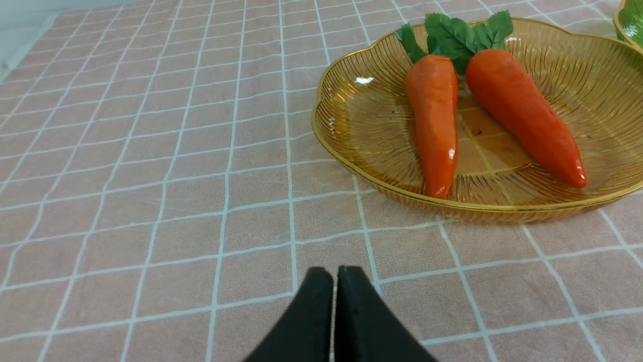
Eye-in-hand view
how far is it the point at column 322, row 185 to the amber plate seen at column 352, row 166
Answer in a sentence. Measured in 3D, the distance from the point at column 322, row 185 to the amber plate seen at column 352, row 166 is 0.047 metres.
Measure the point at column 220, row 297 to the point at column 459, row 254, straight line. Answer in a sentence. The vector from the point at column 220, row 297 to the point at column 459, row 254 has a length of 0.144 metres.
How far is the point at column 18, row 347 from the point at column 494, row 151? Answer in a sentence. The actual distance between the point at column 18, row 347 and the point at column 494, row 151 is close to 0.331 metres.
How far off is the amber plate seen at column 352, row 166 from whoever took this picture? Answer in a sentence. The estimated depth of the amber plate seen at column 352, row 166 from the camera is 0.288 metres.
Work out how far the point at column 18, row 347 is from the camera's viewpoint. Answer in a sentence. The point at column 18, row 347 appears at a camera distance of 0.261 metres.
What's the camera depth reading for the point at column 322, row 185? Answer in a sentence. Along the camera's viewing axis, the point at column 322, row 185 is 0.330 metres out.
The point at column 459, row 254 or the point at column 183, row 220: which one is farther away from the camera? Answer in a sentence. Depth comparison of the point at column 459, row 254 and the point at column 183, row 220: the farther is the point at column 183, row 220.
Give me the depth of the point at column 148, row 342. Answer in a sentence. The camera depth at the point at column 148, row 342 is 0.253 metres.
